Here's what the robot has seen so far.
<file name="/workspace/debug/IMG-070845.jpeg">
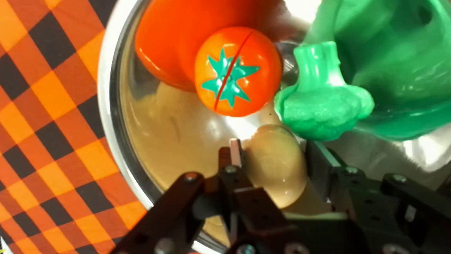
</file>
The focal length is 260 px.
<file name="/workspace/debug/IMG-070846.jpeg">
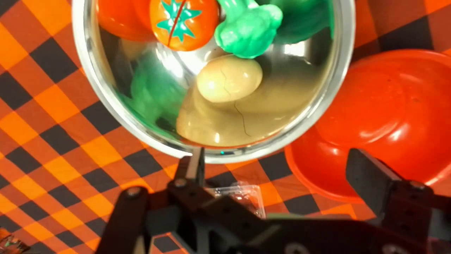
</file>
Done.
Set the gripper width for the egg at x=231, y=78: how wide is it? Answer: 1.7 inches.
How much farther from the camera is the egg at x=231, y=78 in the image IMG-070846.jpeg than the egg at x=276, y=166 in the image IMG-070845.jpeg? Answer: 3.6 inches.
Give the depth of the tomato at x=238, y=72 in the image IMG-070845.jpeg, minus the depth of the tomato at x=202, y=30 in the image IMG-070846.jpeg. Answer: -2.6 inches.
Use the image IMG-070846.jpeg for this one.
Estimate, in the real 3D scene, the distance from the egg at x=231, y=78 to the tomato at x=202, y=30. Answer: 1.9 inches.
